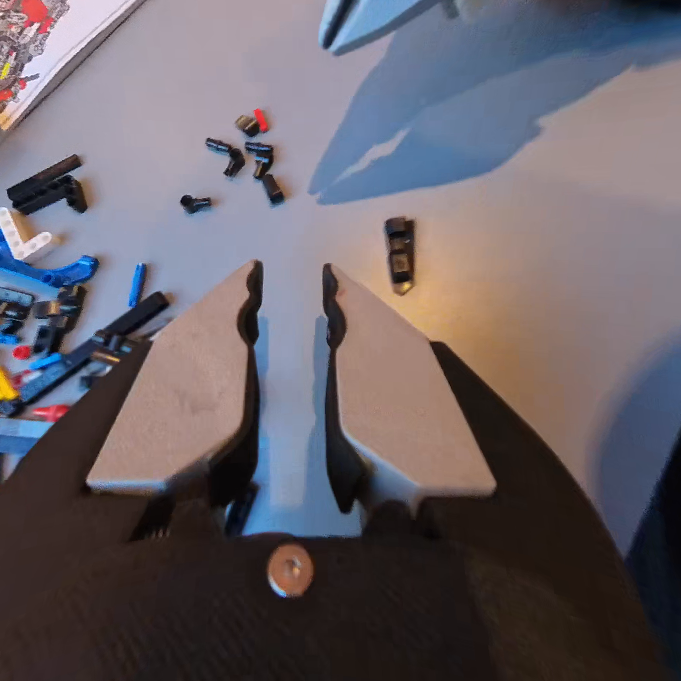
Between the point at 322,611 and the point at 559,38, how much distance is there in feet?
0.943

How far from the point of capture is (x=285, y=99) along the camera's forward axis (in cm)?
21.2

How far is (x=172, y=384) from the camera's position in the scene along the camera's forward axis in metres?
0.080

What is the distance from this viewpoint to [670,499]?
8.58 inches

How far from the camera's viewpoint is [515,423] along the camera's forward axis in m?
0.081

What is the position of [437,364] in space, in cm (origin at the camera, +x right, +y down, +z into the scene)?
(2.1, 0.5, 9.2)

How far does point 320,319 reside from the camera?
190 mm

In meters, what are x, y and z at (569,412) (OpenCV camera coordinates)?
(0.096, 0.029, 0.182)

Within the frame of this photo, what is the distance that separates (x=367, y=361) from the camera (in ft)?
0.299

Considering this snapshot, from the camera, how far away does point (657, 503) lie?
0.227m

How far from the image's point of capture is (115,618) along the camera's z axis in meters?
0.046

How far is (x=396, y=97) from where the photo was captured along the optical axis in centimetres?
21.0

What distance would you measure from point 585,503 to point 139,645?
0.067 metres

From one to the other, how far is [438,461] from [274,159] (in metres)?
0.190

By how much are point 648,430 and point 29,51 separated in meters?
0.409

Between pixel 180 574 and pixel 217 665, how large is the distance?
0.035 feet

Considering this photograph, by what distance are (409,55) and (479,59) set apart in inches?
1.54

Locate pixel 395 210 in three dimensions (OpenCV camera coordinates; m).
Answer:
(0.027, -0.070, 0.200)
